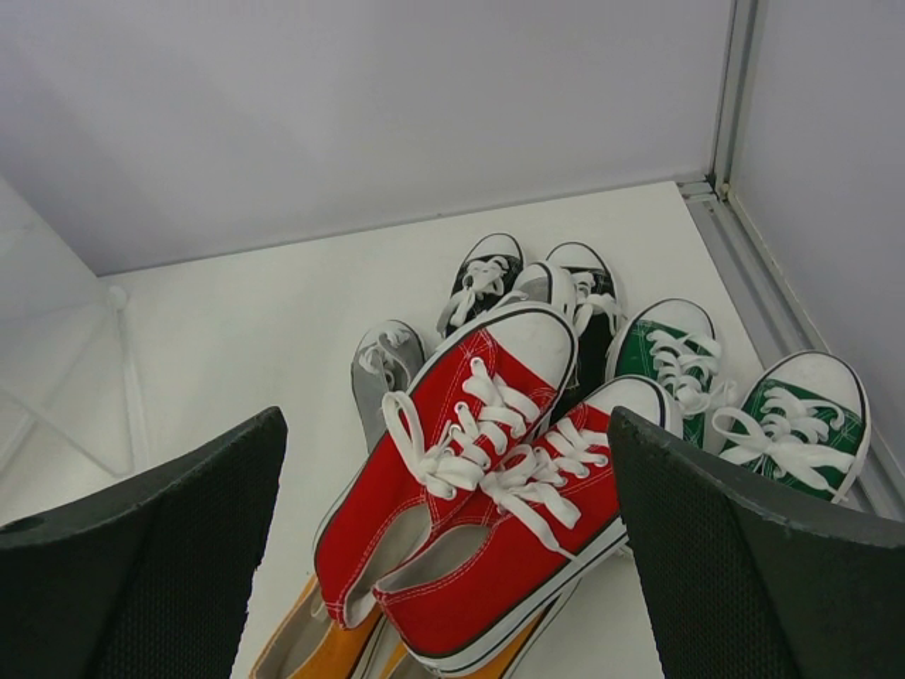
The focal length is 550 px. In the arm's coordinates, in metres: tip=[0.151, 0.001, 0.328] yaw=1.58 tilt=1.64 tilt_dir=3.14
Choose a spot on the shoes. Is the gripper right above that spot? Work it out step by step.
Shoes: pixel (481, 451)
Where the gripper would land: below the picture
Offset right in the picture ≈ -0.019 m
Offset up in the picture ≈ 0.109 m
Picture right, in the arm's axes = (cos(yaw), sin(yaw)) = (cos(1.58), sin(1.58)) = (-0.009, 1.000)
Picture up, in the arm's axes = (-sin(yaw), cos(yaw)) = (-1.000, -0.009)
Move = offset right × picture right + offset up × picture up = -0.019 × (-0.009, 1.000) + 0.109 × (-1.000, -0.009) = (-0.109, -0.020) m
New position = tip + move = (0.151, 0.001) + (-0.109, -0.020) = (0.042, -0.019) m
Length of the move = √((-0.109)² + (-0.020)²) = 0.111 m
Lined up (within 0.02 m)? 0.111 ≥ 0.02, so no
